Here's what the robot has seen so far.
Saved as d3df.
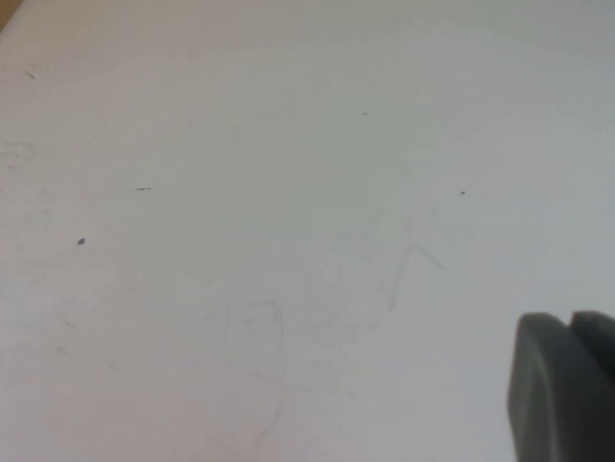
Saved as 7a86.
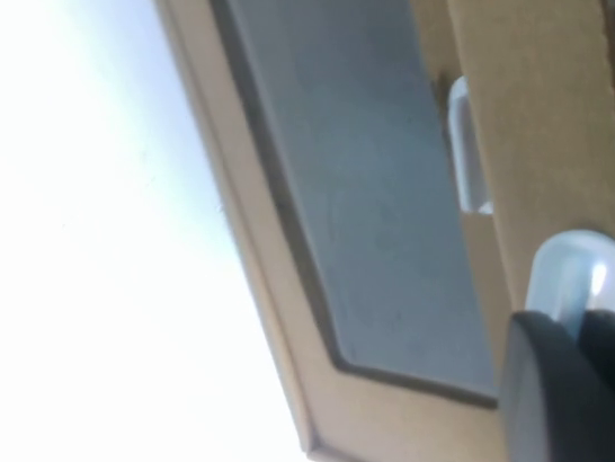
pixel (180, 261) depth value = 27.4 centimeters
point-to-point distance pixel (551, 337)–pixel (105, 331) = 19.5 centimeters
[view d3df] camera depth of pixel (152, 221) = 35.0 centimeters
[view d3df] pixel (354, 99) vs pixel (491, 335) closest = Pixel (491, 335)
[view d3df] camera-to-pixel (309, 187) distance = 37.0 centimeters
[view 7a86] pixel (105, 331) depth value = 25.2 centimeters
